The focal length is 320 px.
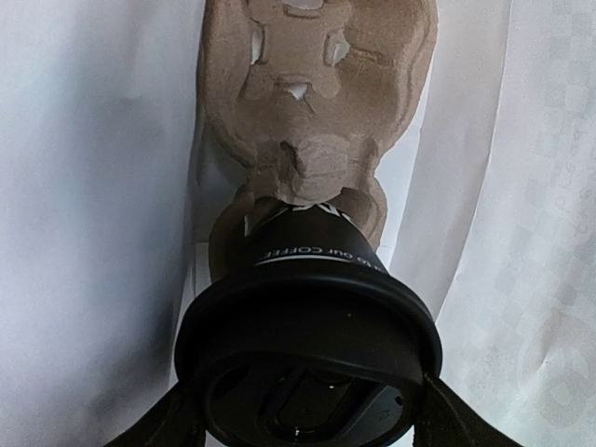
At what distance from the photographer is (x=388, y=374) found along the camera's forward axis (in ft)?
0.221

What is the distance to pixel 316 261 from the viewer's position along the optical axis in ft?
0.274

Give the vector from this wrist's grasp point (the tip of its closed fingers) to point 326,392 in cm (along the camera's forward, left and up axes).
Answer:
(-1.7, -0.5, 0.9)

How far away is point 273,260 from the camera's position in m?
0.086

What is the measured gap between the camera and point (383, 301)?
0.265 ft

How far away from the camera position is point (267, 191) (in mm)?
138

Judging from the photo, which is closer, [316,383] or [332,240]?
[316,383]

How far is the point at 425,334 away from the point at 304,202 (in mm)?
76

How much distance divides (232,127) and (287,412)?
11.0 cm

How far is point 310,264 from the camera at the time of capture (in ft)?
0.269

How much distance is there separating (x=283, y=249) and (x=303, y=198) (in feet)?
0.149

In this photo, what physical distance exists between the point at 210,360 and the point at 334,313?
3.3cm

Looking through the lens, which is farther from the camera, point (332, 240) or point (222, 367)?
point (332, 240)

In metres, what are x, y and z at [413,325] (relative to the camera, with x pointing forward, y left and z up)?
(0.083, -0.031, -0.030)

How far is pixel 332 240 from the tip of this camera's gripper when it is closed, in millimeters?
50

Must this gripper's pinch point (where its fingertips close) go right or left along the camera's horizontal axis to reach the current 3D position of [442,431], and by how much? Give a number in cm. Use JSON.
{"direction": "right", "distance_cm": 3.6}

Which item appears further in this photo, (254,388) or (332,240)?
(332,240)

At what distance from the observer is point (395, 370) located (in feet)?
0.225

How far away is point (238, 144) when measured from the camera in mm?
133

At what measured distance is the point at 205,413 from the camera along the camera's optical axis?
0.251 feet

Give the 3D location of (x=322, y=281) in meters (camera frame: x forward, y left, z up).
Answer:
(0.079, -0.005, -0.015)

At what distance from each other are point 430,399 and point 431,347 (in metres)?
0.016

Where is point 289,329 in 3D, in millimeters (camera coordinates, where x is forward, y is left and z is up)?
(72, 3, -25)
